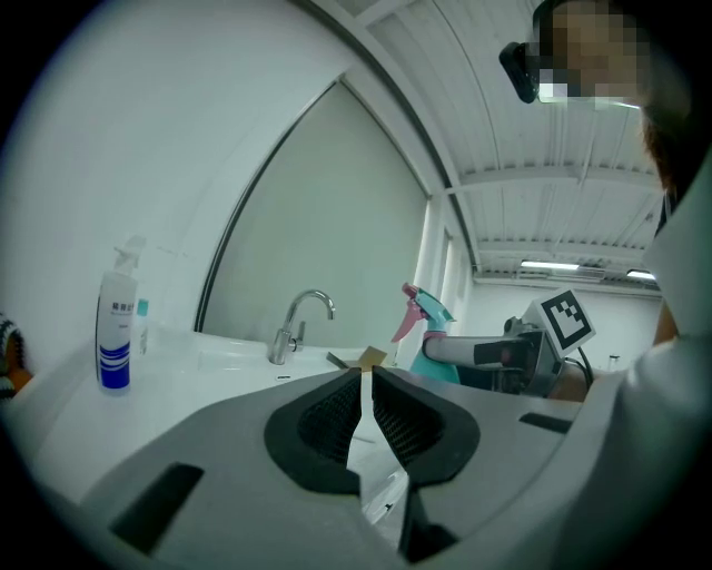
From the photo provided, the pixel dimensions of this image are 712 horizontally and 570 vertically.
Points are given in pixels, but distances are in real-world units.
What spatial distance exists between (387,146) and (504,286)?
4507 millimetres

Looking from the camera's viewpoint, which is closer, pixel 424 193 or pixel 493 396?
pixel 493 396

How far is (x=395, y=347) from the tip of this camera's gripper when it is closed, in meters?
1.615

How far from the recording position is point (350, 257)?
1038 millimetres

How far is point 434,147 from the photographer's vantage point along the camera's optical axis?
1474 mm

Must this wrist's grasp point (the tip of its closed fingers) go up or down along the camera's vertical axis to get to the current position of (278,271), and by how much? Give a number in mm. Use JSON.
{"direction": "up", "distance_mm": 115}

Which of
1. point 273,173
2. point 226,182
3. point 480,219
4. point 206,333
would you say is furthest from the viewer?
point 480,219

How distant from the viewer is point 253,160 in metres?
0.416

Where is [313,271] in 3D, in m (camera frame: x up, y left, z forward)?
(0.070, 0.242, 0.847)

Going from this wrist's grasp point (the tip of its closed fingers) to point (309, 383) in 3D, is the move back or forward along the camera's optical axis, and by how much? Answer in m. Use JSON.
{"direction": "back", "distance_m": 0.021}

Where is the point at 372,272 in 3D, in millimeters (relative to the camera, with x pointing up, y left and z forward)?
(90, -88, 1206)

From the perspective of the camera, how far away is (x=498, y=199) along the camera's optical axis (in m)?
1.886

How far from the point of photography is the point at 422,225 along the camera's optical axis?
1.801 meters

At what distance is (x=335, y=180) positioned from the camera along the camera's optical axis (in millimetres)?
885

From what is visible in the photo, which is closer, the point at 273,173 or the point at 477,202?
the point at 273,173

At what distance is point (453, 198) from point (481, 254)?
1.929m

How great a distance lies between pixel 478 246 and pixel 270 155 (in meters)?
3.788

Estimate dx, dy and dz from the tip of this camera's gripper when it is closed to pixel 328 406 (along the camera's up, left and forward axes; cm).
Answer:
(-1.0, 2.4, -3.4)

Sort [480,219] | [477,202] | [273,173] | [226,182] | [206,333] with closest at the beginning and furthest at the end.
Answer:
[226,182] → [206,333] → [273,173] → [477,202] → [480,219]

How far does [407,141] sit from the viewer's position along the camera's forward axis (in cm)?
129.2

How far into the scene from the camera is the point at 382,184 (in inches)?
47.70

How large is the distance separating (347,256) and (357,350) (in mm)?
546

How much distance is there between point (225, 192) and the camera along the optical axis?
377 millimetres

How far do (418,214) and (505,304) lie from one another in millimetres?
3806

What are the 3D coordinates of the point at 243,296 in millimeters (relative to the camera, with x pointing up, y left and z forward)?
(-49, 478, 607)

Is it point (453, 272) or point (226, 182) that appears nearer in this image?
point (226, 182)

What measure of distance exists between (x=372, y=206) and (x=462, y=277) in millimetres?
2789
